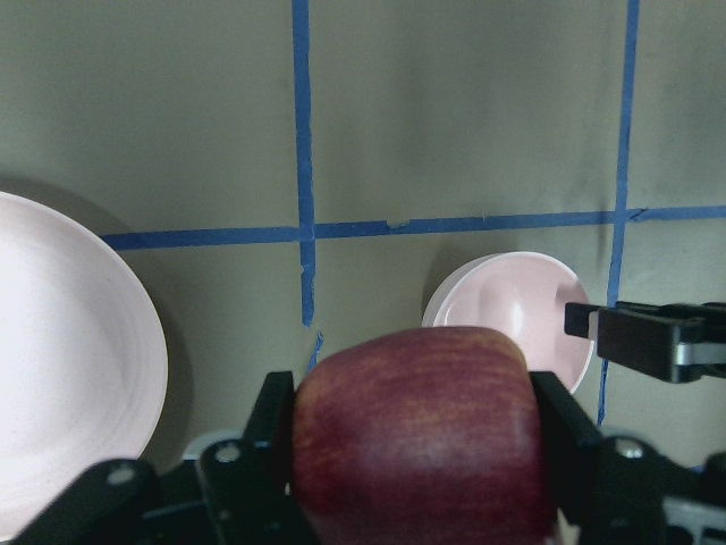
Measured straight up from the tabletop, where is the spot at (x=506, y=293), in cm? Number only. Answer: 1.6
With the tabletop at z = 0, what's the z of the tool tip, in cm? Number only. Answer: 19.5
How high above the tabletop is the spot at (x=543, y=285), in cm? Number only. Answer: 3.3
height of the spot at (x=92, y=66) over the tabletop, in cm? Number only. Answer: 0.0
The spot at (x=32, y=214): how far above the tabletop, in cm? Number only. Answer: 1.9
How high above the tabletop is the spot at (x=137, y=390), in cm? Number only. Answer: 1.6
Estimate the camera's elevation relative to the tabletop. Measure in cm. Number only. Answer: 33.4
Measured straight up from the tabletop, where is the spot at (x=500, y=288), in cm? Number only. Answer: 1.6
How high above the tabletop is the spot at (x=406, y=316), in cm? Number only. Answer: 0.0
